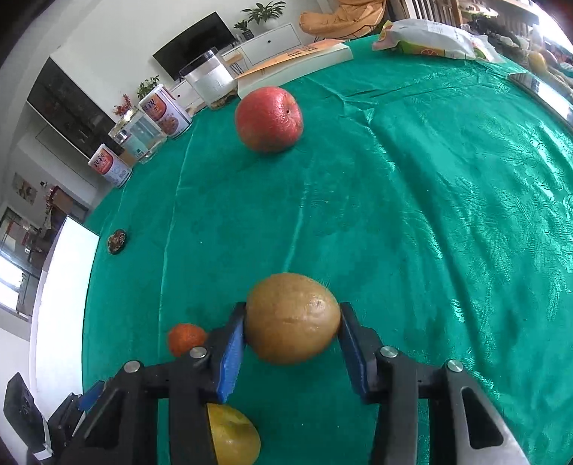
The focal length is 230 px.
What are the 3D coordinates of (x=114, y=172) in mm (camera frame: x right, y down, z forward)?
(-423, -155, 438)

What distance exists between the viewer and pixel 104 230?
15.58 inches

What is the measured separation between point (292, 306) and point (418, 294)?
72 mm

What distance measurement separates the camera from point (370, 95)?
0.218 metres

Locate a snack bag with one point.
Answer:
(431, 38)

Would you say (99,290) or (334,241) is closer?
(334,241)

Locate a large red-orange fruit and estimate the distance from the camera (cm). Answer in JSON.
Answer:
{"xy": [269, 118], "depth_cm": 18.0}

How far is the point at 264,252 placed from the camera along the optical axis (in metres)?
0.170

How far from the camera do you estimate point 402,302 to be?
0.365 feet

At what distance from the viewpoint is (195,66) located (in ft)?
1.042

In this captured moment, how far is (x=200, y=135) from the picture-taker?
356 millimetres

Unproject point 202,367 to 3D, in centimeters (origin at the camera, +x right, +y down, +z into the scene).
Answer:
(-3.0, 4.8, 6.8)

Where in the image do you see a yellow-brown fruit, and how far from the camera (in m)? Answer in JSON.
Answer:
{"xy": [292, 317], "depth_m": 0.092}

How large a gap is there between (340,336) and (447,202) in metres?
0.110

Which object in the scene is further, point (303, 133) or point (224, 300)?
point (303, 133)

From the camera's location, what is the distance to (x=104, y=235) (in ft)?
1.250

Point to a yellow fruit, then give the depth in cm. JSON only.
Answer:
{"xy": [232, 441], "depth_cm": 7.8}

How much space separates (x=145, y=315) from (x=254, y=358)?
0.473 ft

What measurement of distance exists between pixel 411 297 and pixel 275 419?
0.108m

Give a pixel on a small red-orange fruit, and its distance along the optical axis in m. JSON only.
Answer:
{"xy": [186, 337], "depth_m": 0.131}

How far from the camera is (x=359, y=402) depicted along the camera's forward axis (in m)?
0.093

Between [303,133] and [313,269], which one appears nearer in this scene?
[313,269]

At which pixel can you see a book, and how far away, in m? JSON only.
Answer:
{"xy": [296, 61], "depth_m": 0.302}
